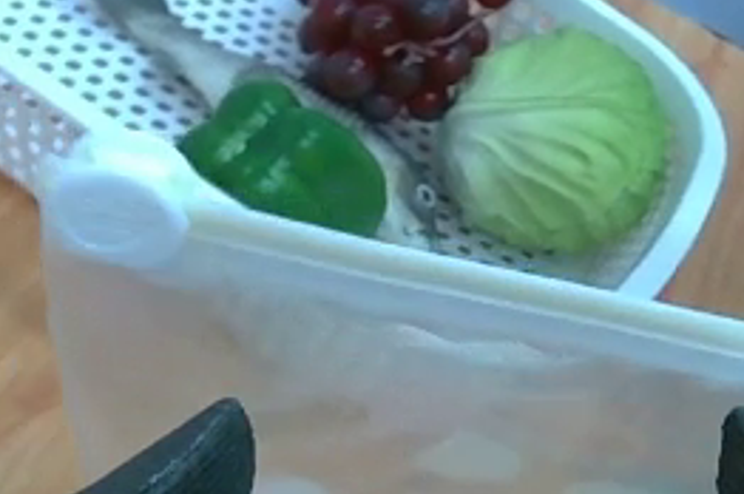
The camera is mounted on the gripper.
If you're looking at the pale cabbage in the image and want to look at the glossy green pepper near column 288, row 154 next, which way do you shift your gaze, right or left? Left.
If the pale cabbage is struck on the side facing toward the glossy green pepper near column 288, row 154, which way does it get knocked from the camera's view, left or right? Right.
